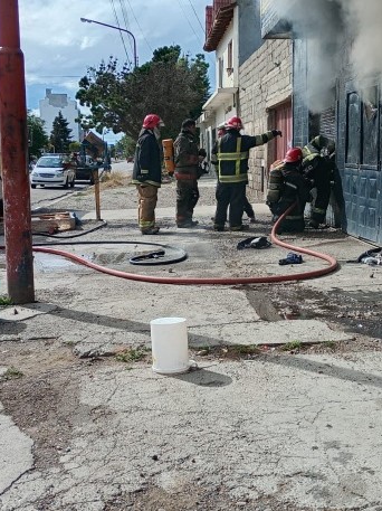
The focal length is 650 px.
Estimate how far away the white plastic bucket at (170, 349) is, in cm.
398.0
